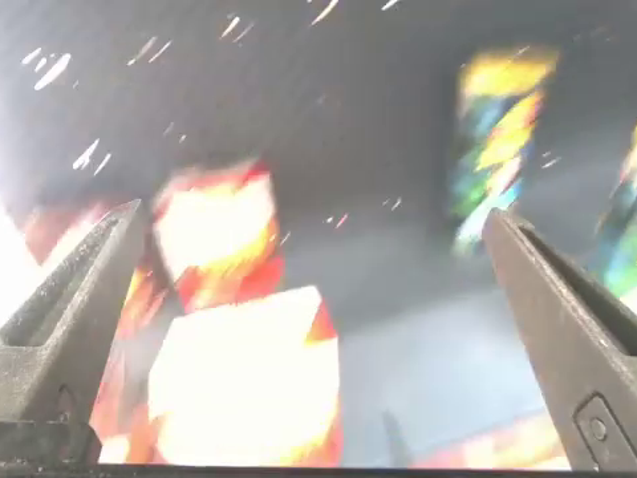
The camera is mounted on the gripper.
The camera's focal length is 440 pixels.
Prompt: Looking at this photo, is the surface at [372, 298] farther from the camera than the surface at [187, 218]? Return a boolean.
Response: true

Prompt: how far between the surface at [187, 218] and the surface at [372, 298]
[cm]
Response: 20.7 cm

Prompt: What's the z-distance of the surface at [317, 169] from the camera in cm?
Response: 48.3 cm

Prompt: Estimate depth: the surface at [340, 25]. [cm]
Response: 40.7 cm

